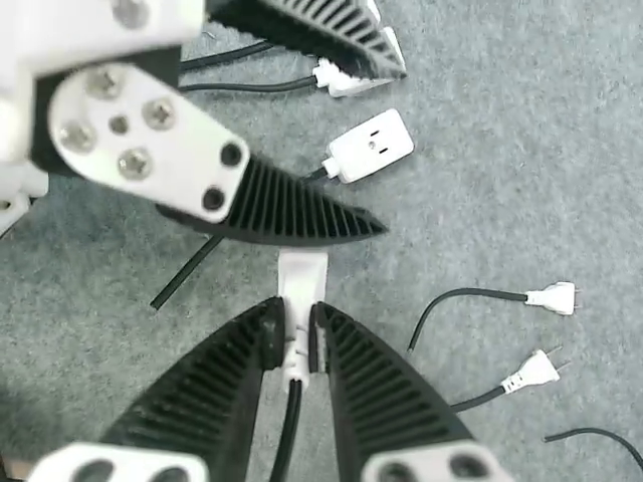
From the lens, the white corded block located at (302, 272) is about fourteen centimetres away.
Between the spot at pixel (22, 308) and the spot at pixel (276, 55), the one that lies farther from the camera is the spot at pixel (276, 55).
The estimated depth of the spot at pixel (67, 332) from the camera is twenty-five centimetres.
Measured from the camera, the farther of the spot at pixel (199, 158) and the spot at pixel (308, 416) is the spot at pixel (308, 416).
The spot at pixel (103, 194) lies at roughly twenty-five centimetres from the camera.
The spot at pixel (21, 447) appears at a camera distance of twenty-four centimetres.
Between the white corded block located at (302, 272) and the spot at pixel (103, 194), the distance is seventeen centimetres.
